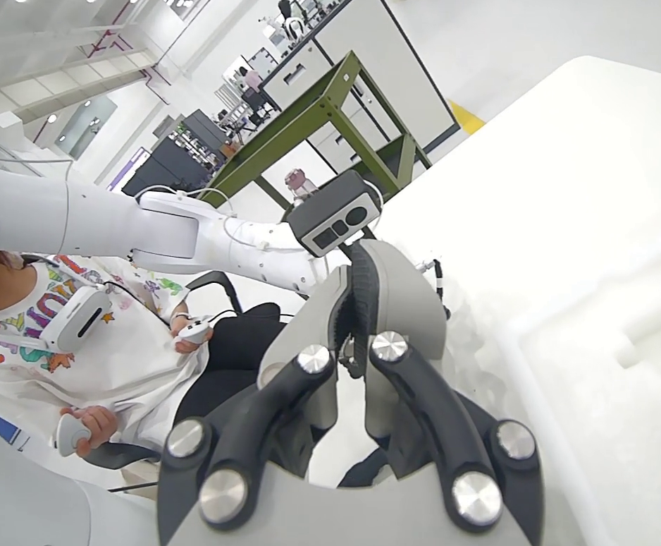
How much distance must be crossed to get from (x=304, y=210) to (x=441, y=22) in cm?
429.8

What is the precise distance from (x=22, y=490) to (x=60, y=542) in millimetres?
60

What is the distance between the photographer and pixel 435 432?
6.7cm

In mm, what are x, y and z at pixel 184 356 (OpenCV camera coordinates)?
(-360, 204, 863)

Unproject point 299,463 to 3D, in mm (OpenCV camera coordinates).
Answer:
(-8, 47, 85)

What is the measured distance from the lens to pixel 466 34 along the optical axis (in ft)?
8.826

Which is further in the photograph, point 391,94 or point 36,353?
point 391,94

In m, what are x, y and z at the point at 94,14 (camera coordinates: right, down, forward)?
(-3.486, -3.783, 4.868)

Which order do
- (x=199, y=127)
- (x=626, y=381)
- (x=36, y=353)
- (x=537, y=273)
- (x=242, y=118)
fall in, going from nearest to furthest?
(x=626, y=381) < (x=537, y=273) < (x=36, y=353) < (x=199, y=127) < (x=242, y=118)

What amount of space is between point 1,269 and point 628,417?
987mm

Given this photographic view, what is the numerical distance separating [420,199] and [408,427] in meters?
0.515

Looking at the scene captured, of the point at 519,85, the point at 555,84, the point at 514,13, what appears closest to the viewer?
the point at 555,84

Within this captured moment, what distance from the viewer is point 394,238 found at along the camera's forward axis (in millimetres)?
547

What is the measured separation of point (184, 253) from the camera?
1.645ft

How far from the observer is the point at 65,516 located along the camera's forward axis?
13.26 inches

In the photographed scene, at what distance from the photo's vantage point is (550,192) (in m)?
0.364

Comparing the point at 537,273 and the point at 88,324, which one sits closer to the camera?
the point at 537,273

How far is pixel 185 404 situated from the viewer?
79.7 cm

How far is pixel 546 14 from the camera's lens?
6.244ft

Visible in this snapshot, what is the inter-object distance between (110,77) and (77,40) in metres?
0.605

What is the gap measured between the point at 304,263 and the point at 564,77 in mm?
486

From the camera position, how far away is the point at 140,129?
5.775 meters
